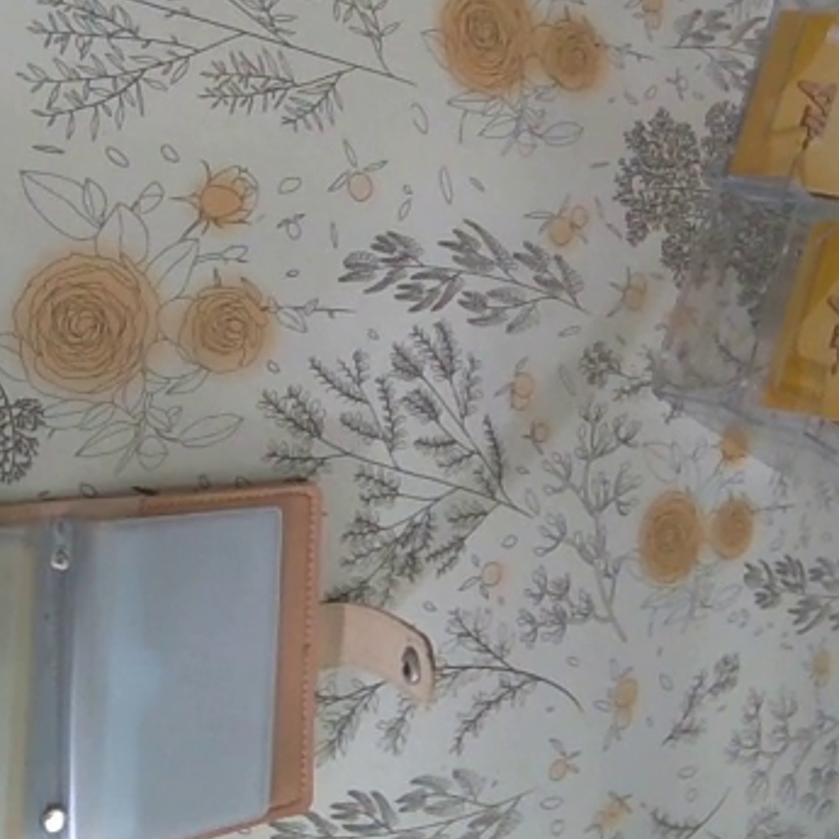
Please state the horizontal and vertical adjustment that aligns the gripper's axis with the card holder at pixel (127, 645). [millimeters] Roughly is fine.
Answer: left by 72 mm, then down by 128 mm
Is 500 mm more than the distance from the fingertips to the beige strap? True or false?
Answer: true
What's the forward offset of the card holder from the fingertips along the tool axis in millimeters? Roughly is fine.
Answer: 121 mm
